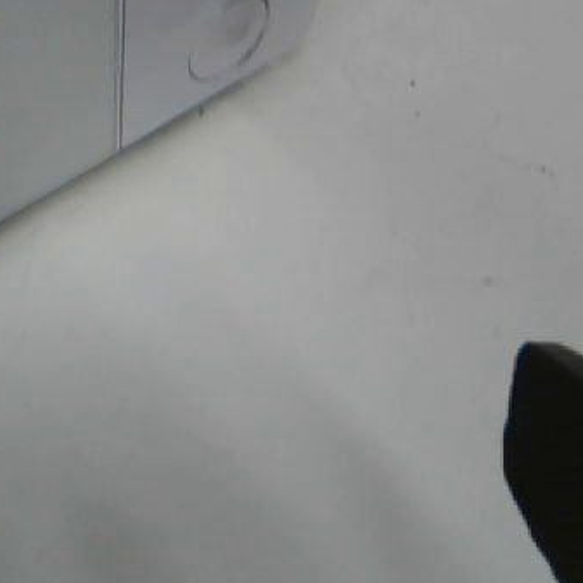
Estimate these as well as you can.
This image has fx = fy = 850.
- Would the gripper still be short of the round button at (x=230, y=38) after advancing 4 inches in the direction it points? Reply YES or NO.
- YES
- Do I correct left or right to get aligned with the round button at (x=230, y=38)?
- right
